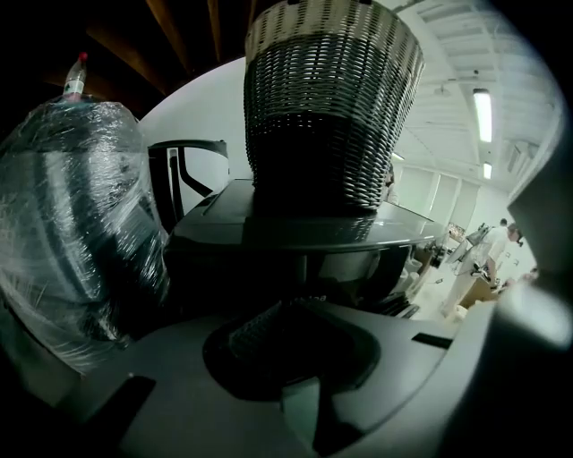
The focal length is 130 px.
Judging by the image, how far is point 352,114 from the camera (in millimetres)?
148

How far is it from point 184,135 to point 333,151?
1.498m

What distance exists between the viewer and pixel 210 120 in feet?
3.162

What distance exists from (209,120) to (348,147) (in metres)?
1.445

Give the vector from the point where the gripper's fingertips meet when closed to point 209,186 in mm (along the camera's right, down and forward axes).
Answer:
(-516, -349, 706)

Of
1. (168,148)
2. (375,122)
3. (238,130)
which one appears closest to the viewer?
(375,122)

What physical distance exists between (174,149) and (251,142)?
0.804 metres

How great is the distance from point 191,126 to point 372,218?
158.5cm

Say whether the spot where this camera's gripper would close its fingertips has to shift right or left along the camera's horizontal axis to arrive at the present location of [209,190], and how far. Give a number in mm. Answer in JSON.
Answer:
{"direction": "left", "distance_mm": 513}

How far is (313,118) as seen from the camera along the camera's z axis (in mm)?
157

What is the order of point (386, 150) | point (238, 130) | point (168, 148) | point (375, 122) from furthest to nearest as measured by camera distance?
point (238, 130) → point (168, 148) → point (386, 150) → point (375, 122)

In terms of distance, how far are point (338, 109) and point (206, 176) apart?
893 millimetres

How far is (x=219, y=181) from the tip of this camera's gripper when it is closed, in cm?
97.2

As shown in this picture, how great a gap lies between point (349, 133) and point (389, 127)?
0.330 feet

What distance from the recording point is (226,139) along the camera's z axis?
108.2cm

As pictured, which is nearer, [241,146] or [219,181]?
[219,181]

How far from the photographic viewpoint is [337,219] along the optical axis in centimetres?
15.1

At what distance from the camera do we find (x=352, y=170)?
0.614ft

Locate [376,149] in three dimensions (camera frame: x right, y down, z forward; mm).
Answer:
(153, -135, 180)

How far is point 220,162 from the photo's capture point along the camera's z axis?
0.835 meters

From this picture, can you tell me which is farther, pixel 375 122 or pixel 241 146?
pixel 241 146

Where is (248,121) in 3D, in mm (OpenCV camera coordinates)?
(-70, -212, 215)

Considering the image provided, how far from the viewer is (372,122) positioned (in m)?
0.155

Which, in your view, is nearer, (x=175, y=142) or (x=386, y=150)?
(x=386, y=150)

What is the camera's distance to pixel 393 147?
201 millimetres

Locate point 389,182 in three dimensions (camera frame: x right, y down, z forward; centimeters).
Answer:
(122.5, -56.9, 130.3)
